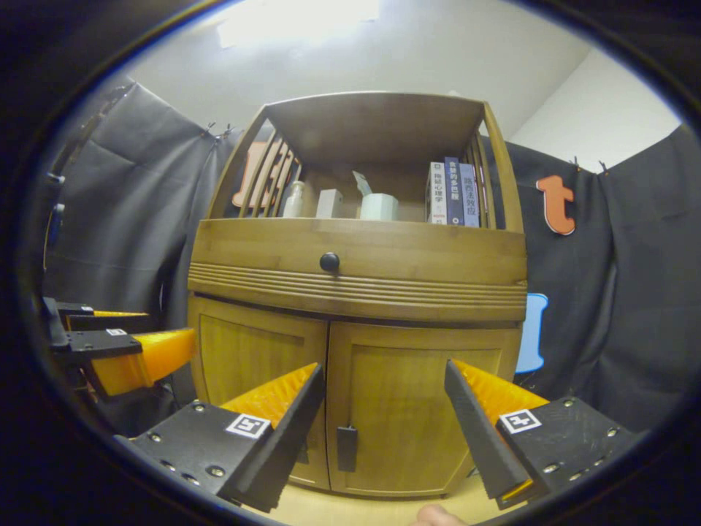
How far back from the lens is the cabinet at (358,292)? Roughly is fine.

0.29 m.

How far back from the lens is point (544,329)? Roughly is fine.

0.63 m.

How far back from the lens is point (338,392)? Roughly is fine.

0.29 m.

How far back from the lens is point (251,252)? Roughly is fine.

0.33 m.

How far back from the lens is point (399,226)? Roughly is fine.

0.30 m.

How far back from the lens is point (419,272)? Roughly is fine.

0.28 m.

